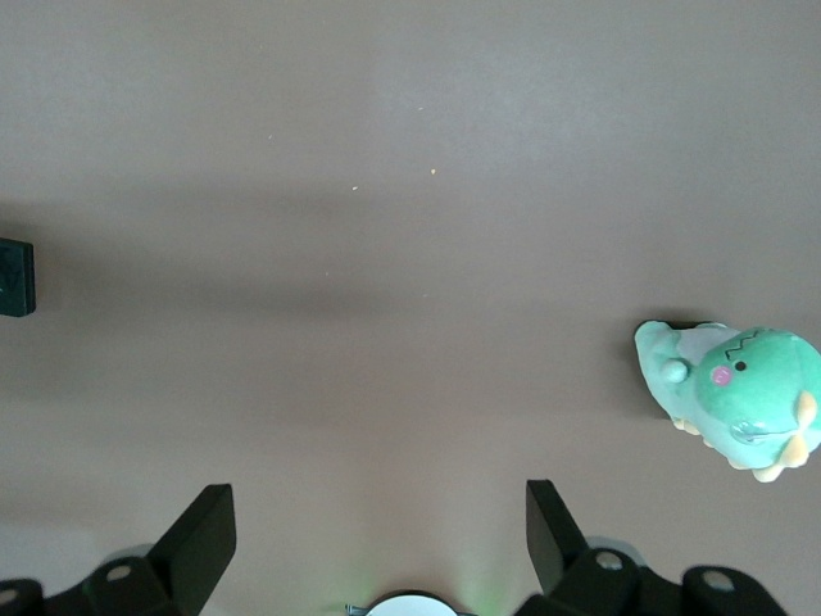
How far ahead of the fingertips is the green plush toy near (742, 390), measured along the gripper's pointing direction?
Around 24.0 cm.
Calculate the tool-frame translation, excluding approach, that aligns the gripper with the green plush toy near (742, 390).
Right 28.6 cm, then down 3.6 cm.
